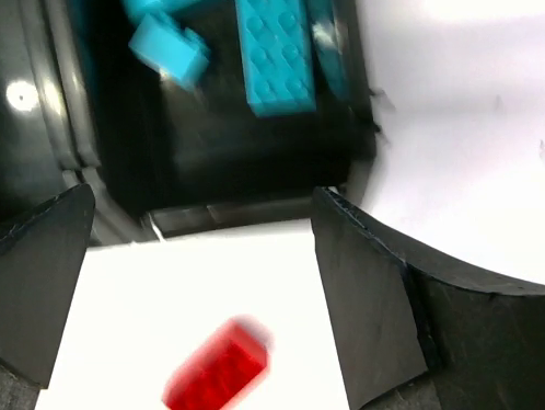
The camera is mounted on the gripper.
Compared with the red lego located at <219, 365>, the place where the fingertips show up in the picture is higher.
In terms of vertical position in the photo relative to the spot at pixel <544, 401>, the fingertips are further up.
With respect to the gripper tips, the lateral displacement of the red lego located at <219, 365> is 0.3 inches to the right.
